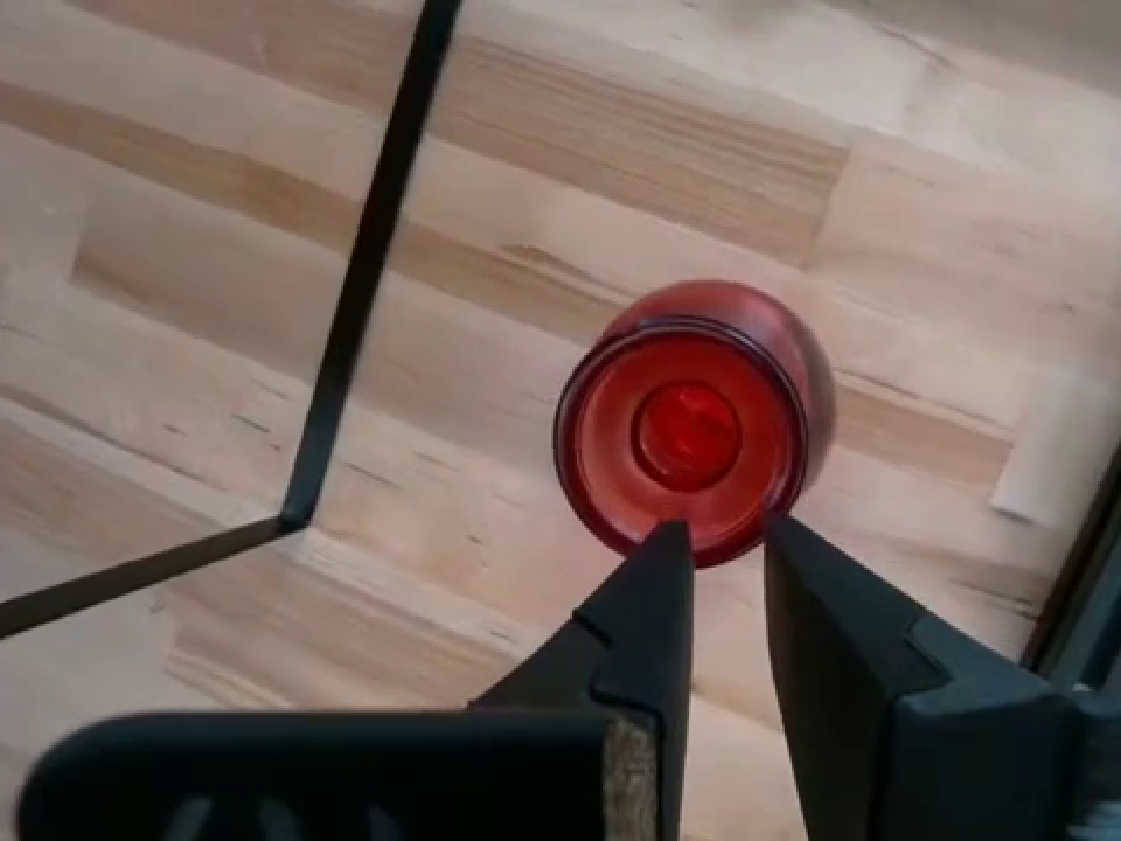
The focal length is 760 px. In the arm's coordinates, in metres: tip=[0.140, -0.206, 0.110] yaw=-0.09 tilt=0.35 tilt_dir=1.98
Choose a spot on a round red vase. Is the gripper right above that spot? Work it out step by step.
Round red vase: at (694, 424)
Spot straight below the gripper: (733, 528)
Error right in the image: about -0.008 m
Error up in the image: about 0.016 m
Image right, in the arm's axes = (cos(yaw), sin(yaw)) = (cos(-0.09), sin(-0.09)) = (0.996, -0.090)
Image up, in the arm's axes = (-sin(yaw), cos(yaw)) = (0.090, 0.996)
Move = error right * image right + error up * image up = -0.008 * (0.996, -0.090) + 0.016 * (0.090, 0.996) = (-0.007, 0.017) m
Target = tip + move = (0.140, -0.206) + (-0.007, 0.017) = (0.133, -0.189) m
Length of the move = sqrt((-0.007)^2 + 0.017^2) = 0.018 m
Lined up (within 0.02 m)? 0.018 < 0.02, so yes
